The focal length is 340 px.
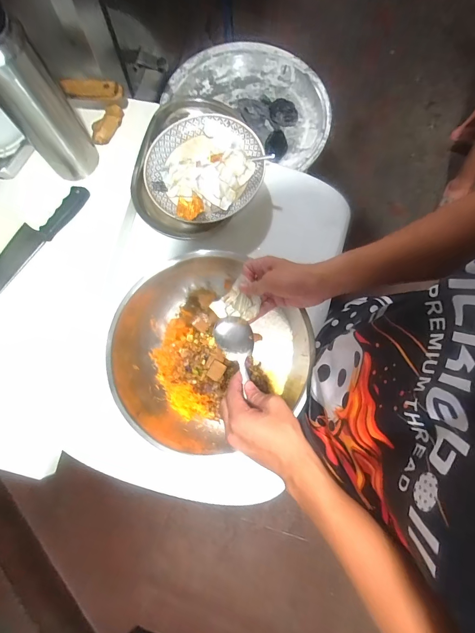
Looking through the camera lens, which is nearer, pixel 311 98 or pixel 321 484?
pixel 321 484

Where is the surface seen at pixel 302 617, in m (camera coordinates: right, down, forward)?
(0.214, 0.986, 1.102)

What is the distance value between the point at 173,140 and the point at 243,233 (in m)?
0.224

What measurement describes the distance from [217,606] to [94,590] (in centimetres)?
41.0

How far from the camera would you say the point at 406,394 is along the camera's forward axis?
11.10 inches

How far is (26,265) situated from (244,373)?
1.403 ft

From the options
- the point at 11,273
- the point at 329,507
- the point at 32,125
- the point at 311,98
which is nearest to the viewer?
the point at 329,507

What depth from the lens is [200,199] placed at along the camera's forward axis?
612 millimetres

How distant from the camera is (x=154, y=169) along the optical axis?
2.087ft

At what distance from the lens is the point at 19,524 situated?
1.106 metres

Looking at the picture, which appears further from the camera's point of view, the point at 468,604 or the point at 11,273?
the point at 11,273

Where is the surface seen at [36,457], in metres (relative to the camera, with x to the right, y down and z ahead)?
(-0.323, 0.227, 0.541)

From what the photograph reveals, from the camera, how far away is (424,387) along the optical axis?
26.9 cm

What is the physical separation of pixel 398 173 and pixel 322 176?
338 millimetres

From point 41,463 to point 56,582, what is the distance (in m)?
0.859

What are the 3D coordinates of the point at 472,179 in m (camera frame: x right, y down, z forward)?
(0.915, -0.532, 1.309)

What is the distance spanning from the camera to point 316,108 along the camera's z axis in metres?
0.850

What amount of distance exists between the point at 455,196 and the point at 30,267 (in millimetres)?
1522

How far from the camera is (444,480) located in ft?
0.745

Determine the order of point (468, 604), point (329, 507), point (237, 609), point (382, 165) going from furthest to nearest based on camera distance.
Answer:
point (382, 165), point (237, 609), point (329, 507), point (468, 604)

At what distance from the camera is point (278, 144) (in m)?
0.834

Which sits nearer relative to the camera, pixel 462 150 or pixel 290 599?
pixel 290 599

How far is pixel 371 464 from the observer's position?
33.7 cm
